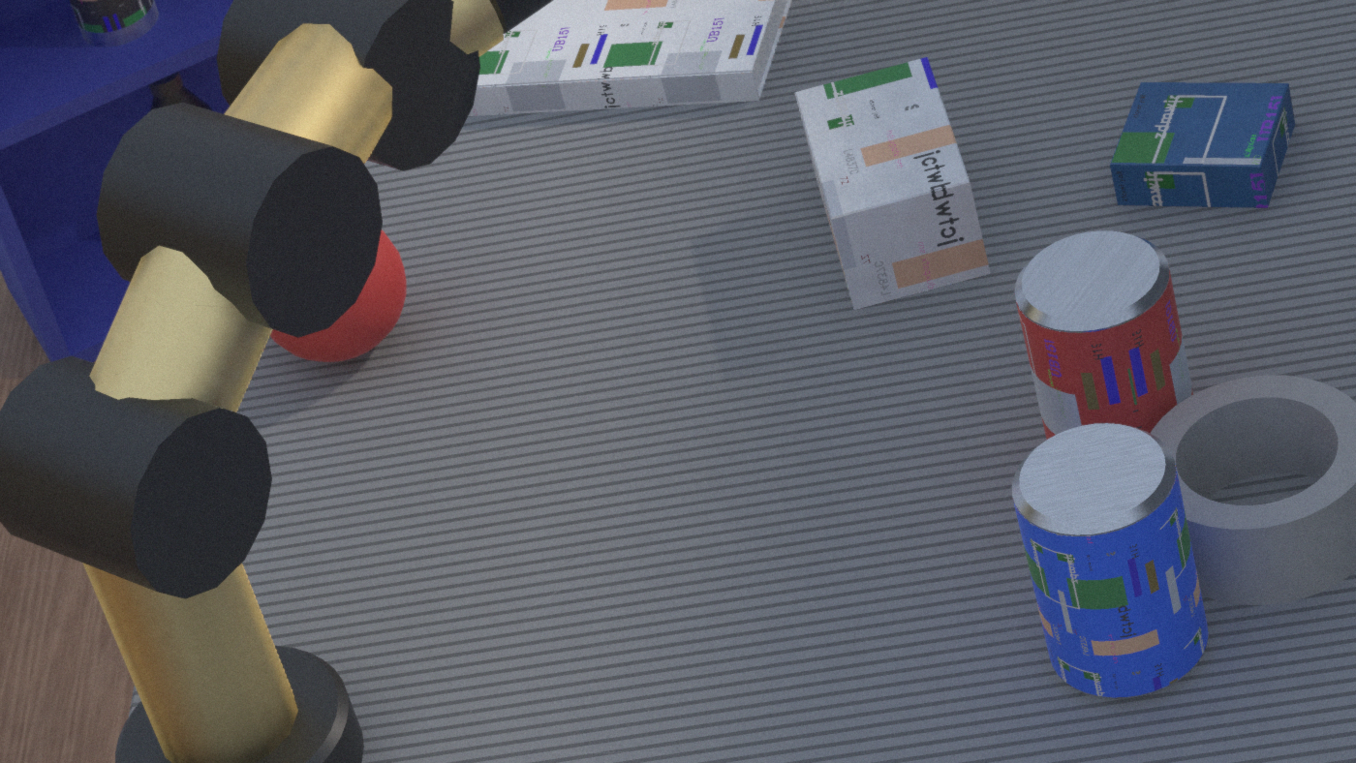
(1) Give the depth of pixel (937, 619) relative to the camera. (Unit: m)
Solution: 1.95
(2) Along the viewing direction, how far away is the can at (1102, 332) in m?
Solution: 1.92
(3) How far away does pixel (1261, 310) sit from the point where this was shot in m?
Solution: 2.07
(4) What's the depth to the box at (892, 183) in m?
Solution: 2.12
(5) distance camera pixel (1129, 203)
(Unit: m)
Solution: 2.16
